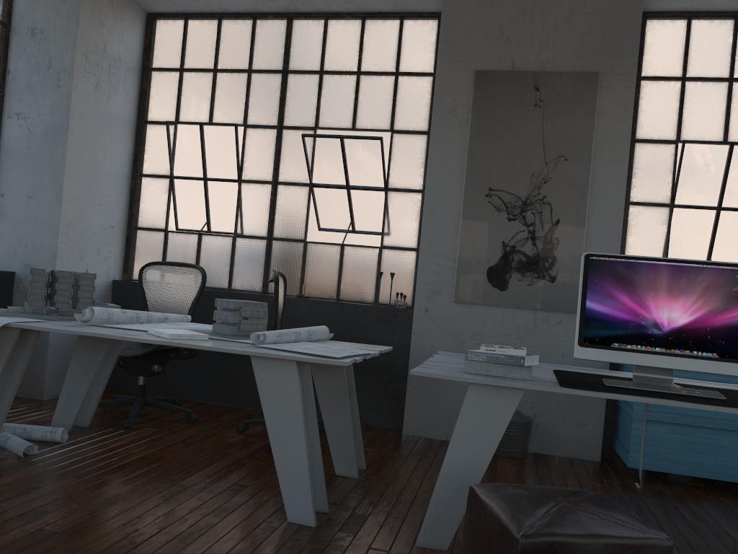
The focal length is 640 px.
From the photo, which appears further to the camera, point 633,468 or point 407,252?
point 407,252

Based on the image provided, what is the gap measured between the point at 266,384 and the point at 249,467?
35.5 inches

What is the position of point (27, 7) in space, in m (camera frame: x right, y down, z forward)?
(-2.51, -2.11, 4.69)

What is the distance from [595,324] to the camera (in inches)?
109

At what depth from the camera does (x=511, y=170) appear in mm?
4439

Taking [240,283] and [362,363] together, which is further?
[240,283]

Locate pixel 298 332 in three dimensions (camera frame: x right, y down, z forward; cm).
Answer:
(-37, 19, 333)

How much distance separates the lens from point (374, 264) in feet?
16.3

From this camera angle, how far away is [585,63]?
437 cm

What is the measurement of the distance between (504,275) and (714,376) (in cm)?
142

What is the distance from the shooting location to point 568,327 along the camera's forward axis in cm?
436

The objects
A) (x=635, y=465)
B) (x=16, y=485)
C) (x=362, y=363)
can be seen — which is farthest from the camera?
(x=362, y=363)

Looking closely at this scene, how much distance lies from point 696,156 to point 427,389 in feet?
8.06

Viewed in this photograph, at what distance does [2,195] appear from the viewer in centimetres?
470

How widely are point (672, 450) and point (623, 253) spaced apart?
1433mm

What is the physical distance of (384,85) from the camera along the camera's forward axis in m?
4.99

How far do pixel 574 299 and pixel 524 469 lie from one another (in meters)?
1.21

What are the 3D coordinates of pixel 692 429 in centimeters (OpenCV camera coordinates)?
(192, 80, 380)

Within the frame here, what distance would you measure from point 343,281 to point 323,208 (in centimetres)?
67

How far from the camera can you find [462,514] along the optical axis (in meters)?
2.52

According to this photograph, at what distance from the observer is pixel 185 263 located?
15.0 ft

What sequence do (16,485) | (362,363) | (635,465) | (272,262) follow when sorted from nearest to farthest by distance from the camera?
1. (16,485)
2. (635,465)
3. (362,363)
4. (272,262)
